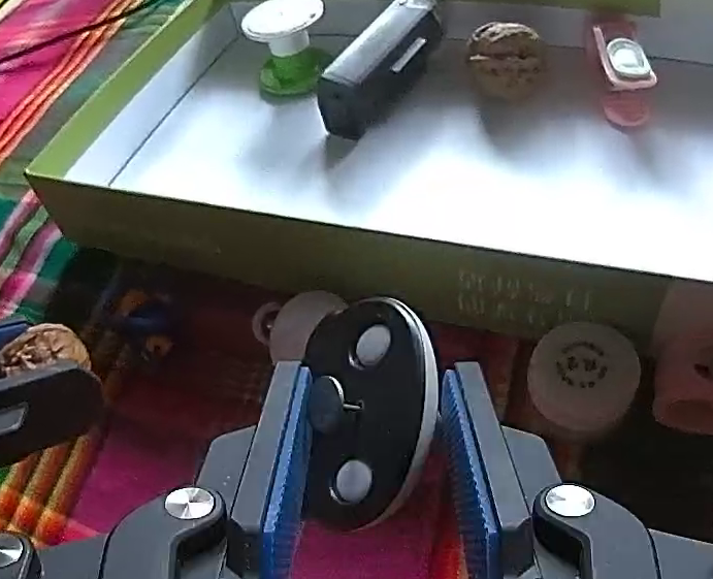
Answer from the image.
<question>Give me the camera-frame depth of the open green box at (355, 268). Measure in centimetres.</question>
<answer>16.8cm</answer>
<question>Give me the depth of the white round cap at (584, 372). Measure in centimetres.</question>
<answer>14.1cm</answer>
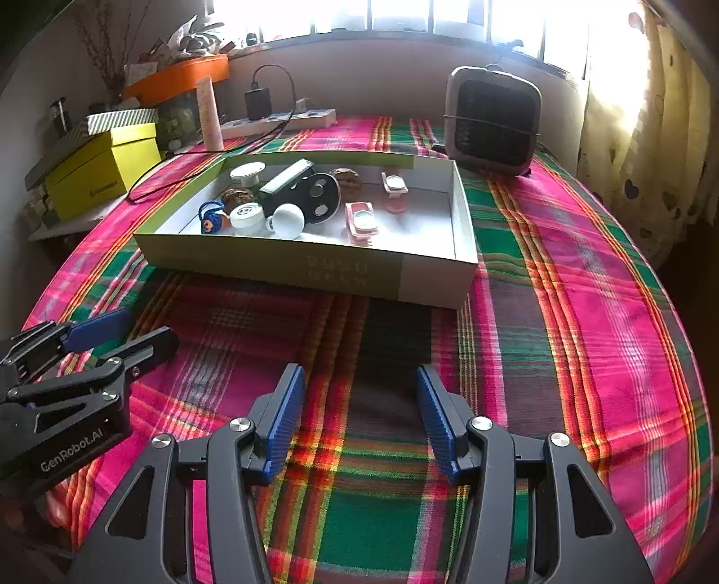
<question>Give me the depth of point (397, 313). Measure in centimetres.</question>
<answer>15.2cm</answer>
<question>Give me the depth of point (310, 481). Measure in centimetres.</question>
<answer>9.5cm</answer>
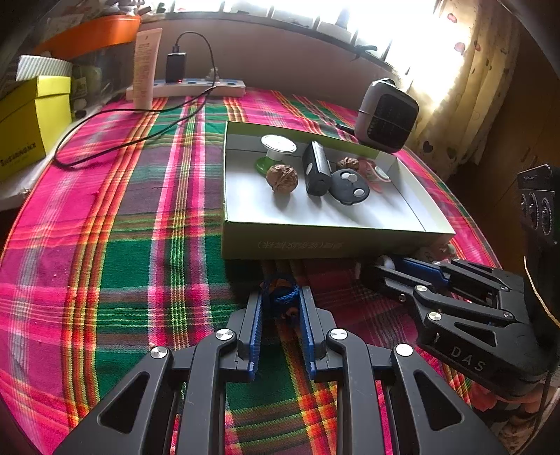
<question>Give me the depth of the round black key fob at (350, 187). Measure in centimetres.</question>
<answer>20.2cm</answer>
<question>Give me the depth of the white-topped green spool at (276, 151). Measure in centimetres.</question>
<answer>18.1cm</answer>
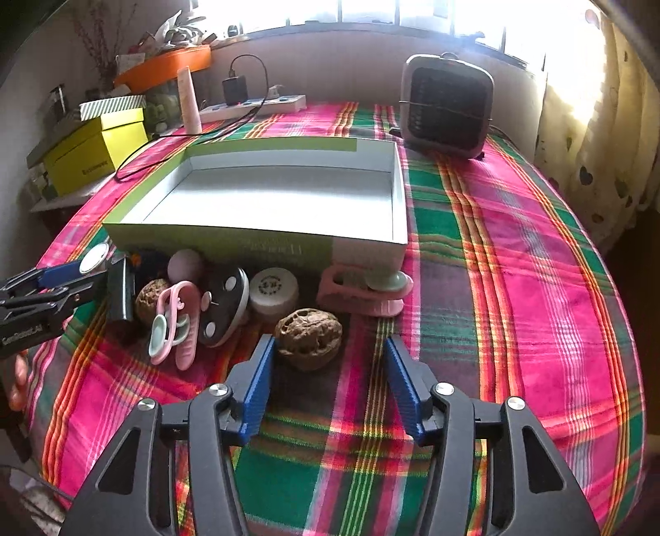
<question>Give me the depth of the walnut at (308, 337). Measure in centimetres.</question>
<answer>10.6cm</answer>
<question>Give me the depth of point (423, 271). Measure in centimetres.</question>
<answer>15.7cm</answer>
